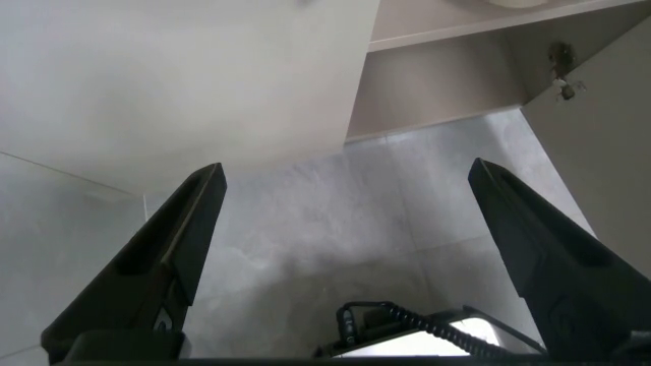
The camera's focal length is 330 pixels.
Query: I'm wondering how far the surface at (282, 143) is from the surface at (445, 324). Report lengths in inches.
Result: 13.8 inches.
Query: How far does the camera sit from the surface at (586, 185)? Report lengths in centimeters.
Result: 55.5 centimeters.
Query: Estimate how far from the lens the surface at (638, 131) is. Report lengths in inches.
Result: 17.5 inches.
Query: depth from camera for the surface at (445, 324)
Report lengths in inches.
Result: 17.7 inches.
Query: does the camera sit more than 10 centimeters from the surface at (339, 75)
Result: Yes.
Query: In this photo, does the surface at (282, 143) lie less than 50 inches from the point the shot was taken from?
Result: Yes.
